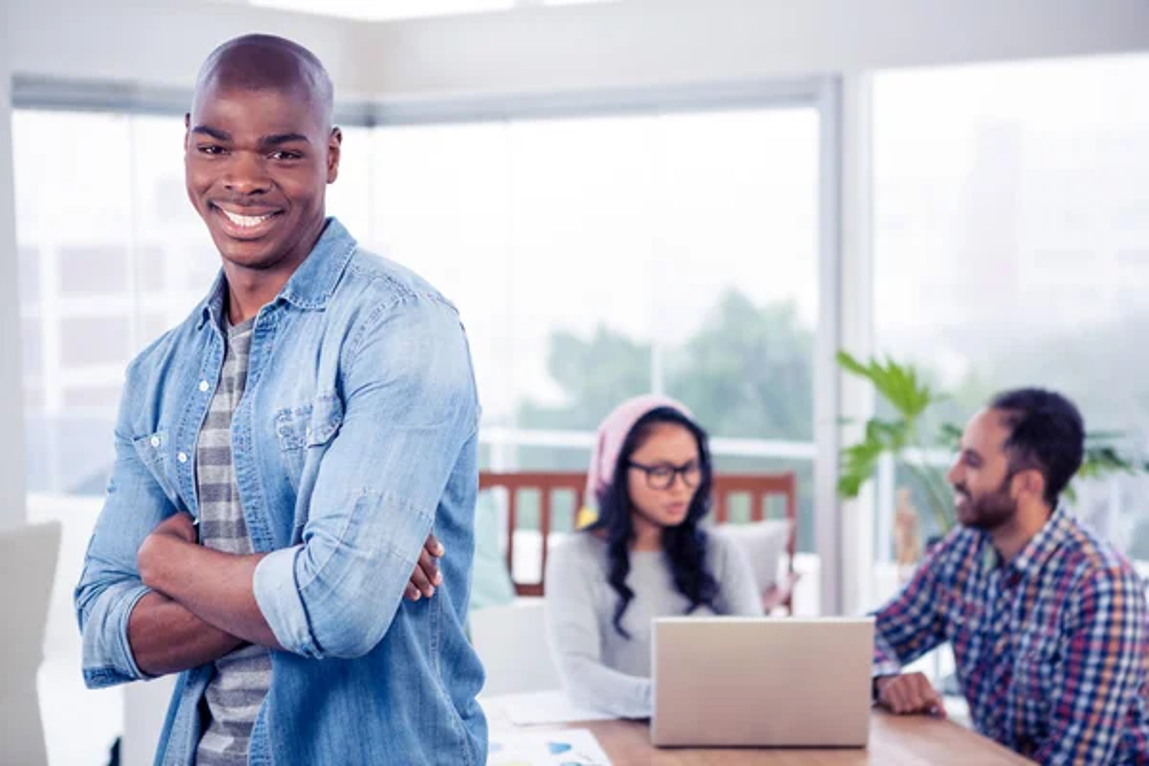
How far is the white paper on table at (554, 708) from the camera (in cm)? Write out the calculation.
Edge pixels: (510, 723), (612, 716)
True size ≈ 19.4 cm
Apparent size = √((612 - 510)² + (723 - 716)²) = 102 px
Focal length ≈ 1310 px
Depth = focal length × true size / apparent size = 1310 × 19.4 / 102 = 249.2 cm
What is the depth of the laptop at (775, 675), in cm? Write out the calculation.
Edge pixels: (650, 683), (871, 682)
True size ≈ 36.9 cm
Apparent size = √((871 - 650)² + (683 - 682)²) = 221 px
Depth = focal length × true size / apparent size = 1310 × 36.9 / 221 = 218.7 cm
